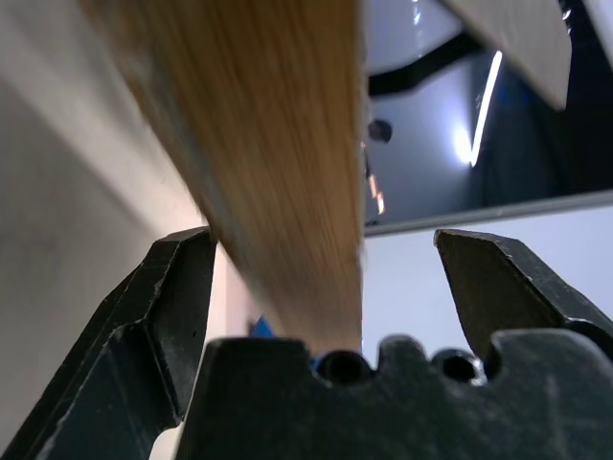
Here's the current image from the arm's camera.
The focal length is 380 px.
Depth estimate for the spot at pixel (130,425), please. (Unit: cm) 6.0
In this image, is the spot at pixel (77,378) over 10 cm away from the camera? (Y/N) N.
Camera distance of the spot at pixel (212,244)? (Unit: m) 0.094
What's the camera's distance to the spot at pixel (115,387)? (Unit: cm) 5.8
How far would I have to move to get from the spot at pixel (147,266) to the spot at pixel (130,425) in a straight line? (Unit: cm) 2.8
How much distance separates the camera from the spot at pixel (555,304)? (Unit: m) 0.063
